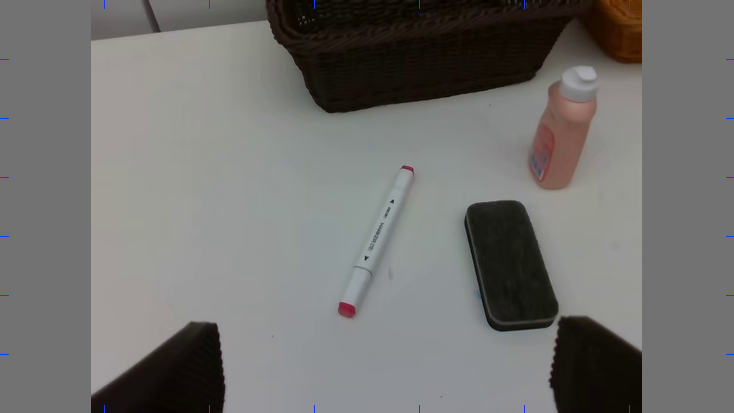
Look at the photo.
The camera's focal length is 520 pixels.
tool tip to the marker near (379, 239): 32.6 centimetres
